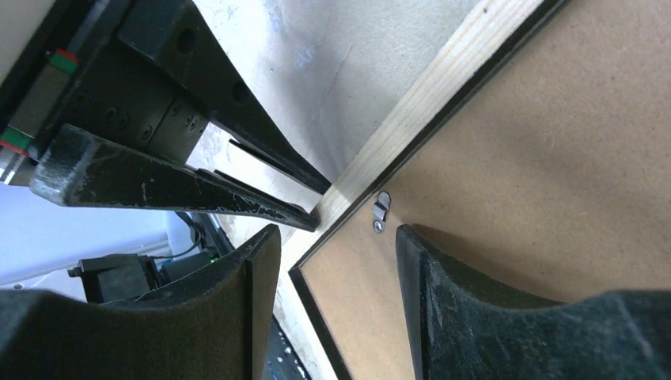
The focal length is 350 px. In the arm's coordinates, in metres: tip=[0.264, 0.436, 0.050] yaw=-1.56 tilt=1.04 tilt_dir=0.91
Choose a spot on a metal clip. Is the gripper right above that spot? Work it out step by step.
Metal clip: at (383, 205)
Where the gripper would land: (380, 217)
Error right in the picture ≈ 0.002 m
Error up in the picture ≈ 0.007 m
Picture right, in the arm's axes = (cos(yaw), sin(yaw)) = (cos(-1.56), sin(-1.56)) = (0.011, -1.000)
Picture up, in the arm's axes = (-sin(yaw), cos(yaw)) = (1.000, 0.011)
Move = error right · picture right + error up · picture up = 0.002 · (0.011, -1.000) + 0.007 · (1.000, 0.011) = (0.007, -0.002) m
Goal = tip + move = (0.264, 0.436) + (0.007, -0.002) = (0.271, 0.434) m
Distance to move = √(0.007² + (-0.002)²) = 0.007 m
Lined up (within 0.02 m)? 0.007 < 0.02, so yes
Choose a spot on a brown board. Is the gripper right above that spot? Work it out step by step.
Brown board: at (532, 188)
Where the gripper would land: (380, 217)
Error right in the picture ≈ 0.064 m
Error up in the picture ≈ 0.030 m
Picture right, in the arm's axes = (cos(yaw), sin(yaw)) = (cos(-1.56), sin(-1.56)) = (0.011, -1.000)
Picture up, in the arm's axes = (-sin(yaw), cos(yaw)) = (1.000, 0.011)
Move = error right · picture right + error up · picture up = 0.064 · (0.011, -1.000) + 0.030 · (1.000, 0.011) = (0.031, -0.064) m
Goal = tip + move = (0.264, 0.436) + (0.031, -0.064) = (0.295, 0.372) m
Distance to move = √(0.031² + (-0.064)²) = 0.071 m
Lined up (within 0.02 m)? 0.071 ≥ 0.02, so no
